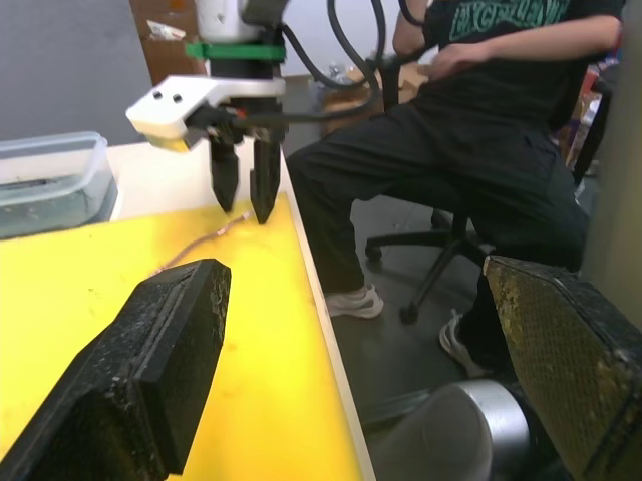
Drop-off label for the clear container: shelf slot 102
How far away does the point @ (202, 238) sit from the point where this was shot? Tell me briefly. Answer: Around 12.7 inches.
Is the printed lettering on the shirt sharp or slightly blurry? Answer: Slightly blurry
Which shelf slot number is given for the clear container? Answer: Slot 102
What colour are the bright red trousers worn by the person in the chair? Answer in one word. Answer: Black
Checking: how far is the seated person @ (482, 131) from my camera right now? Tell me briefly. Answer: Around 37.2 inches.
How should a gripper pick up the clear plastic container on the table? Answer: Grip its rim gently, keeping it level
